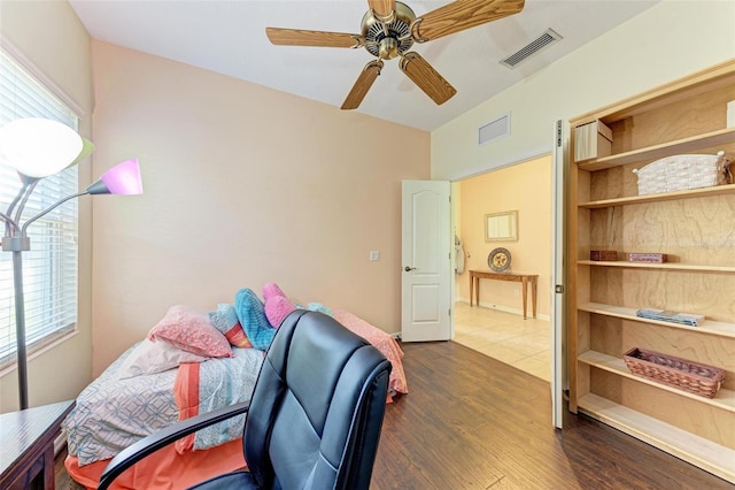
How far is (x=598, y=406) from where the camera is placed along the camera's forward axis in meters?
2.10

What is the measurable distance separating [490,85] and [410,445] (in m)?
3.21

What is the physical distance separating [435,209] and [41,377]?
12.2 ft

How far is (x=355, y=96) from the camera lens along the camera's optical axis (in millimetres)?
2135

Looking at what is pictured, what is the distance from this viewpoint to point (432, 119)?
144 inches

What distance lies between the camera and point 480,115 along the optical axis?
3277mm

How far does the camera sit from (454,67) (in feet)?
8.58

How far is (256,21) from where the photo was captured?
83.4 inches

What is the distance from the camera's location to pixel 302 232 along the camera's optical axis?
128 inches

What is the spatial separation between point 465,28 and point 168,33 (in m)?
2.31

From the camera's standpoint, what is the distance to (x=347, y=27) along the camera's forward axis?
2154mm

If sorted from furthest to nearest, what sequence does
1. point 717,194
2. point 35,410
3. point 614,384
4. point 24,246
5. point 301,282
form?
1. point 301,282
2. point 614,384
3. point 717,194
4. point 24,246
5. point 35,410

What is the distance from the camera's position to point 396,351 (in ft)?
8.07

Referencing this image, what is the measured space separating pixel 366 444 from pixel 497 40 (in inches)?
110

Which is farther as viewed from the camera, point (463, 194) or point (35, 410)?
point (463, 194)

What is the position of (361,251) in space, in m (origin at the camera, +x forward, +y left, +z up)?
(3.60, 0.08, -0.08)

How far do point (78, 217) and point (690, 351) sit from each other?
436 cm

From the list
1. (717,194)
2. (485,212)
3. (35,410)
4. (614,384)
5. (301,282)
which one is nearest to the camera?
(35,410)

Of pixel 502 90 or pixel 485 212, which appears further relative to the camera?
pixel 485 212

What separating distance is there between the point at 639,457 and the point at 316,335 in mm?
2188

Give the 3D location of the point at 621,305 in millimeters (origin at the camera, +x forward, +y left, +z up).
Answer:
(2148, -1898, -450)

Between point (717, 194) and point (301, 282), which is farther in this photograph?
point (301, 282)

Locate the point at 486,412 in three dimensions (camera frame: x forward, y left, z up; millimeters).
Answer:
(2197, -907, -1275)
